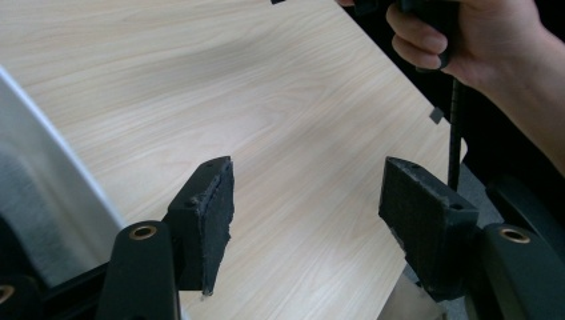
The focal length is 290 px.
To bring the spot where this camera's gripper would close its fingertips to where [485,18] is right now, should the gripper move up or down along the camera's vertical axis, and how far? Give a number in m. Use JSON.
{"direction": "up", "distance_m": 0.100}

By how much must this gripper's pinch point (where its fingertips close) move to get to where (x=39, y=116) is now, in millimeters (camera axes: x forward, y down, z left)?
(38, -30, 138)

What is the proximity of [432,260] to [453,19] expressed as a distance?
0.653 ft

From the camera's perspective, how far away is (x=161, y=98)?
29.9 cm

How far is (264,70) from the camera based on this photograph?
386 millimetres

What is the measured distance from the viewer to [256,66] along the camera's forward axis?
1.258 feet

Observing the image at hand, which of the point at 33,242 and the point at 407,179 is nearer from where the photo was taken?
the point at 407,179

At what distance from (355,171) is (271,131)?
0.120 metres

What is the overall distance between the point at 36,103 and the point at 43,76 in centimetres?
2.9

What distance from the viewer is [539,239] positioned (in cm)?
6.1

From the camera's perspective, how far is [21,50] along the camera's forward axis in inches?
10.24

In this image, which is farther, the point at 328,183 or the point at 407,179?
the point at 328,183

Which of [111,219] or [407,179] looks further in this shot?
[111,219]

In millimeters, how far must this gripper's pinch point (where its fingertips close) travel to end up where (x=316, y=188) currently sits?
221

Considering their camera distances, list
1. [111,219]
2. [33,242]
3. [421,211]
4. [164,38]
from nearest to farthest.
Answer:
[421,211] → [111,219] → [33,242] → [164,38]

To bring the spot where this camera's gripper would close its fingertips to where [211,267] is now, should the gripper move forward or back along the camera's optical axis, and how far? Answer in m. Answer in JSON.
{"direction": "back", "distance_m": 0.037}

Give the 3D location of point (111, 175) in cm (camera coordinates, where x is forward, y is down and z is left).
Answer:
(24.3, 1.3, 14.5)

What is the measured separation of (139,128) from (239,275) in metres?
0.164

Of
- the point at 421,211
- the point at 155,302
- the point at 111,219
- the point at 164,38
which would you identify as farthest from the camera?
the point at 164,38

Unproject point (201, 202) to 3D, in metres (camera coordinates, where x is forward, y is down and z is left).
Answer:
(0.072, 0.010, 0.020)

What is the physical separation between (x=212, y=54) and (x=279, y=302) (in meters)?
0.290

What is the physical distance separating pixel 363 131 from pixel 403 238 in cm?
34.5

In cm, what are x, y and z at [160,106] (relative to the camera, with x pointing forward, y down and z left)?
(29.4, -5.5, 12.5)

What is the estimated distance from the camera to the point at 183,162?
0.908 feet

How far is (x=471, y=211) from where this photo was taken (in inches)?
2.62

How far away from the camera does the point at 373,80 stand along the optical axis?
490mm

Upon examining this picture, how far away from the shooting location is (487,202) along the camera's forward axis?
1.553 metres
